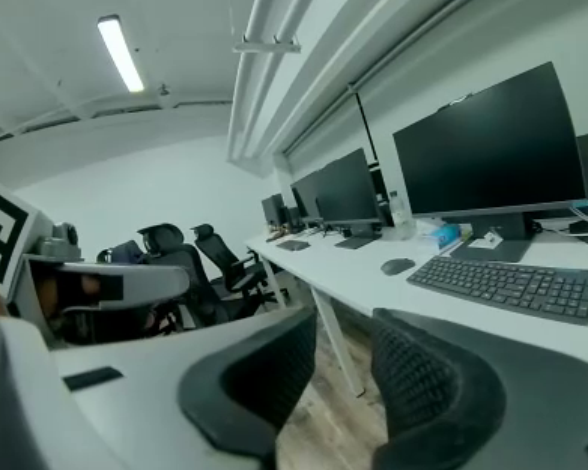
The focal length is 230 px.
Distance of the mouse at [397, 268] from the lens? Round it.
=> The range from the camera to the mouse at [397, 268] is 25 inches.
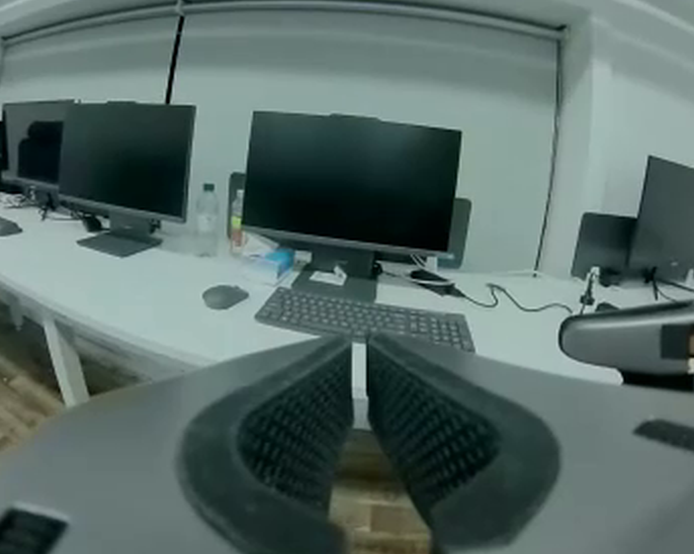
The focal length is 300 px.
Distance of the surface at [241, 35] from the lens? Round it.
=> The range from the camera to the surface at [241, 35] is 40 inches.
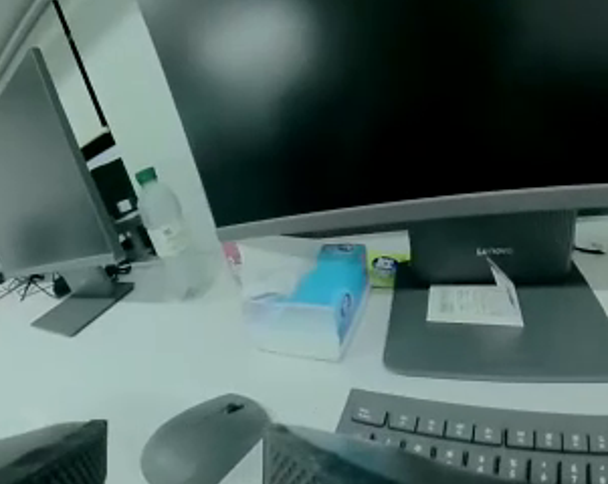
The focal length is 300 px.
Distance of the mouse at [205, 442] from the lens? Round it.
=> The range from the camera to the mouse at [205, 442] is 8 inches.
